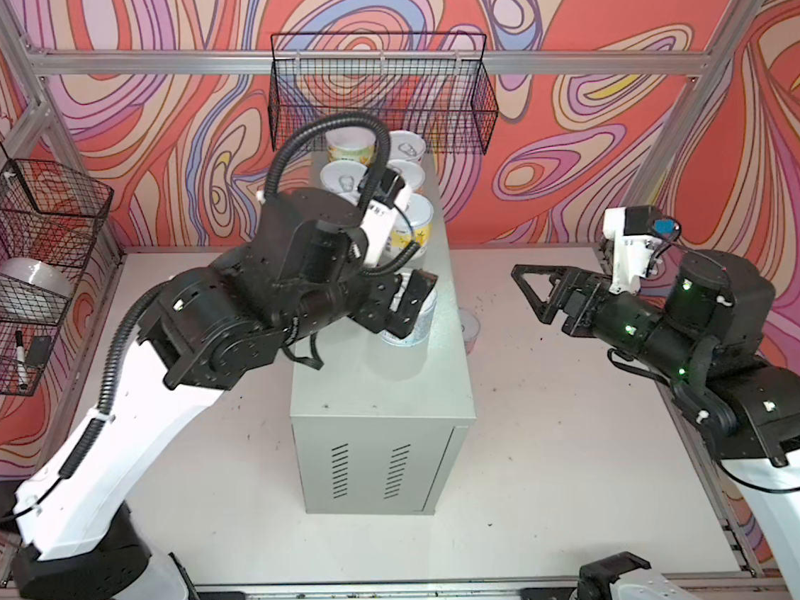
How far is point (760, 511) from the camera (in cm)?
42.2
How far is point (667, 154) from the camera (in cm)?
106.8
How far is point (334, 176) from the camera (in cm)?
76.1
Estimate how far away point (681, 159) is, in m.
1.041
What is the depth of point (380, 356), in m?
0.641
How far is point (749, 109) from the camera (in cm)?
86.0
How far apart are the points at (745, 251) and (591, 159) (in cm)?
36.4
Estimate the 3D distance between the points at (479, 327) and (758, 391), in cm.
60.6
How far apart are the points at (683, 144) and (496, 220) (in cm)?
39.0
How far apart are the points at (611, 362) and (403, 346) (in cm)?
22.7
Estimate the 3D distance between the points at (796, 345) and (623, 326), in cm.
45.5
